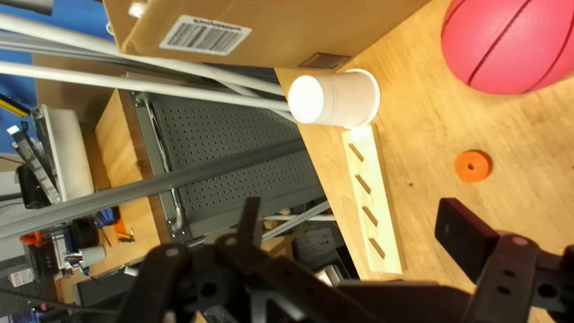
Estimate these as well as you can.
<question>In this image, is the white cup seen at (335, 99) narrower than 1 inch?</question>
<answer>nope</answer>
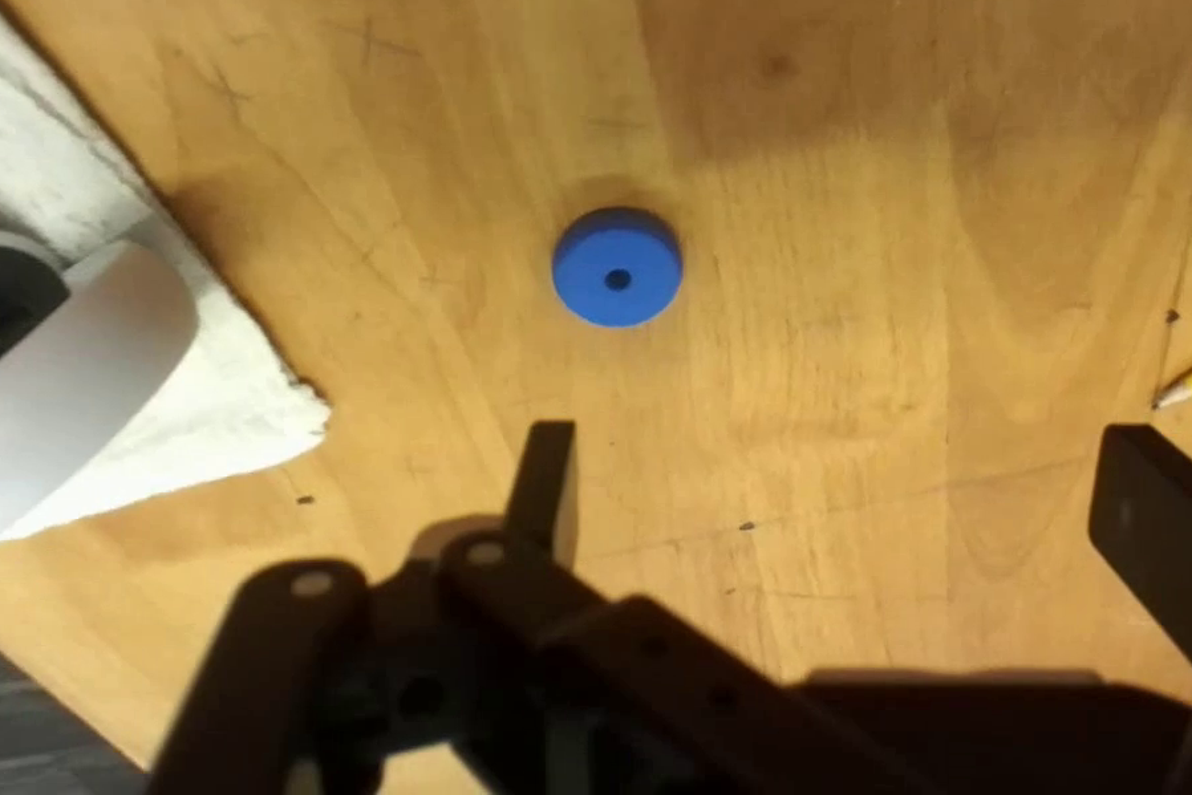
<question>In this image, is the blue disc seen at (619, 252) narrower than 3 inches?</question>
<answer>yep</answer>
